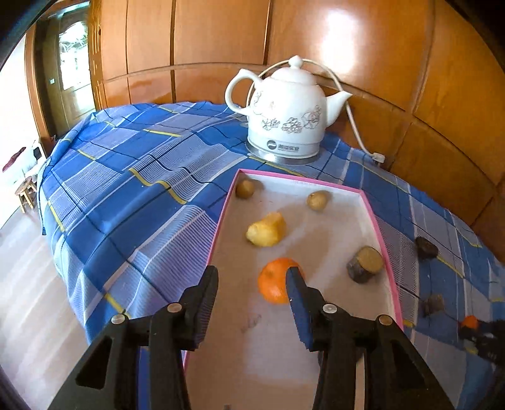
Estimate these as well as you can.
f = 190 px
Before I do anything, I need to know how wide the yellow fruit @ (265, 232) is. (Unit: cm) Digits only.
3.1

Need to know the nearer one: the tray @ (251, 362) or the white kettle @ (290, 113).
tray

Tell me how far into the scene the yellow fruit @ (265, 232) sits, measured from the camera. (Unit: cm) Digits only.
19.9

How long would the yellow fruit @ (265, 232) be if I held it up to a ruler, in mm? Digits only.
44

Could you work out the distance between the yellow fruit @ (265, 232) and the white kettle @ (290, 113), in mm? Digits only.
209

